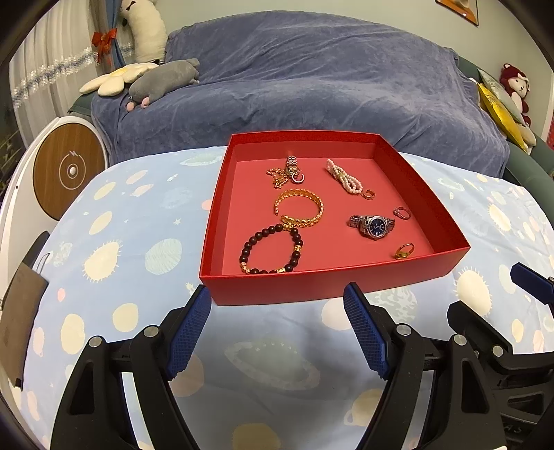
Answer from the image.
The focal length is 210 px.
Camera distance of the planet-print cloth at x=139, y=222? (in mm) Depth: 244 millimeters.
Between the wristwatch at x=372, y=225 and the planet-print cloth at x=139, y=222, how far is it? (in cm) ~28.8 centimeters
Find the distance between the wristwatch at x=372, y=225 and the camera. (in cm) 21.1 centimeters or so.
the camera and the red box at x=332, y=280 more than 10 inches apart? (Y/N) N
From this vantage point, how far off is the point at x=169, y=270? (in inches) Depth: 7.7 inches.
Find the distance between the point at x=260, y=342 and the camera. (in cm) Its depth is about 15.1 centimeters.
